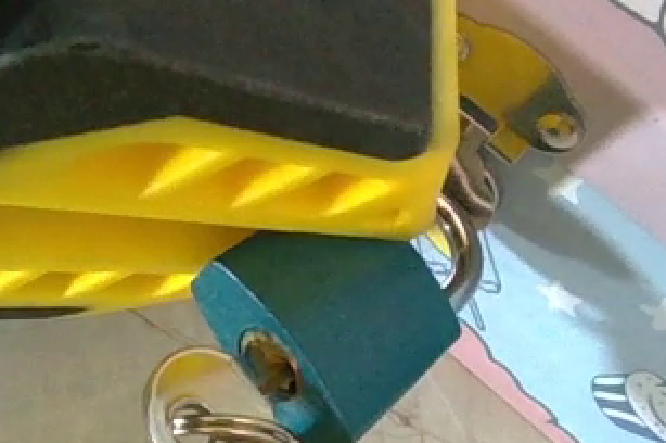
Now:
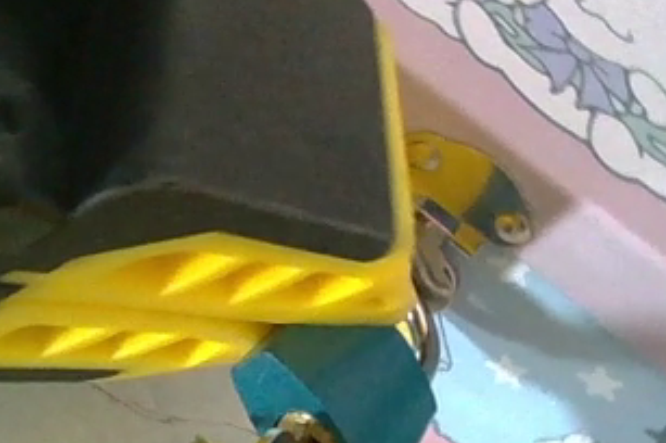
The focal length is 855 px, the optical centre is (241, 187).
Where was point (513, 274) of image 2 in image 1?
[562, 188]
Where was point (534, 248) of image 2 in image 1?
[587, 157]
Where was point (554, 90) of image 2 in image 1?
out of view
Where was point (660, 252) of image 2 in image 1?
out of view
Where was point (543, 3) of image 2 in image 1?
out of view
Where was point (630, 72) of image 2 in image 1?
out of view
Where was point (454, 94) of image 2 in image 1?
out of view
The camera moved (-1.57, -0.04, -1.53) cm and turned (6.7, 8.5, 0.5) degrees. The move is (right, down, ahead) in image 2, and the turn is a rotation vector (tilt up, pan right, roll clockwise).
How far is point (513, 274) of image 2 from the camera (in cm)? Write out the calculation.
In image 1: (562, 188)
Lens distortion: small
Corrected for the turn = (562, 188) rotated by (-6.7, -8.5, -0.5) degrees = (426, 284)
Parallax in x = 426 − 513 = -87 px
Pixels from centre = 426 − 241 = 185 px
Depth = (focal length × move right − pixels from centre × move ahead) / parallax = (855 × (-1.57) − 185 × (-1.53)) / (-87) = (-1342.35 − (-283.05)) / (-87) = -1059.3 / (-87) = 12.2 cm
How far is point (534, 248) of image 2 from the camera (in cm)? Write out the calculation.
In image 1: (587, 157)
Lens distortion: small
Corrected for the turn = (587, 157) rotated by (-6.7, -8.5, -0.5) degrees = (447, 254)
Parallax in x = 447 − 534 = -87 px
Pixels from centre = 447 − 241 = 206 px
Depth = (focal length × move right − pixels from centre × move ahead) / parallax = (855 × (-1.57) − 206 × (-1.53)) / (-87) = (-1342.35 − (-315.18)) / (-87) = -1027.17 / (-87) = 11.8 cm
